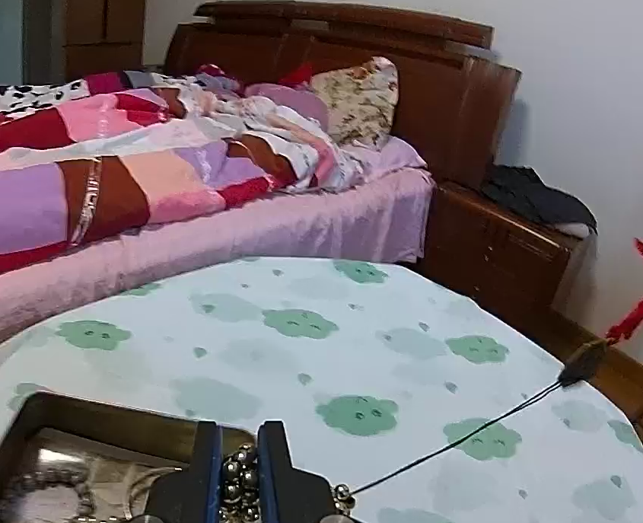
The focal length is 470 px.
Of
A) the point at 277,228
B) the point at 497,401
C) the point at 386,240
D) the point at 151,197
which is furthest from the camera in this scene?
the point at 386,240

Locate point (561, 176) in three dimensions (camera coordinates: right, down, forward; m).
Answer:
(0.921, -0.338, 1.594)

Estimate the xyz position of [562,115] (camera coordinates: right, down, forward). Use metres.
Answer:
(0.917, -0.556, 1.530)

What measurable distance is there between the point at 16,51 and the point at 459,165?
3490mm

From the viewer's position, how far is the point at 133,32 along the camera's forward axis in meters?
3.006

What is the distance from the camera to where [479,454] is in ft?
1.080

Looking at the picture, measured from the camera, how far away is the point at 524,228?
4.572 feet

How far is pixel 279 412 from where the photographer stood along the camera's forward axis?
336 millimetres

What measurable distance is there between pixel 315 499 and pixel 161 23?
353.0 cm

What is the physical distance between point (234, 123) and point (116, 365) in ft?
3.740

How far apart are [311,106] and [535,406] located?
140.3 centimetres

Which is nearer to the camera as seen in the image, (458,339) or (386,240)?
(458,339)

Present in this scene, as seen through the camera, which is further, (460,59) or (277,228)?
(460,59)

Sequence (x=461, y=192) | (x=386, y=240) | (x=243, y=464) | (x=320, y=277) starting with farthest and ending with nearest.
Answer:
(x=461, y=192) > (x=386, y=240) > (x=320, y=277) > (x=243, y=464)

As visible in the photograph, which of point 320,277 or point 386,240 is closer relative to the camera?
point 320,277

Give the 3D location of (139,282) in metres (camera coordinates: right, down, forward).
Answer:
(-0.336, 0.035, 0.824)

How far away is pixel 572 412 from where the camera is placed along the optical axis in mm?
383

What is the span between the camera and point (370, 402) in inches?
14.30

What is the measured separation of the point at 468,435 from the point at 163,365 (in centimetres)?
25.3

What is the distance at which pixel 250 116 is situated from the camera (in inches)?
56.15

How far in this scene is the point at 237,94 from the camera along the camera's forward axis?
1.931 meters

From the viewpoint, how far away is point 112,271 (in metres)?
0.787

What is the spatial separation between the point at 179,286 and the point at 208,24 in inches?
97.79
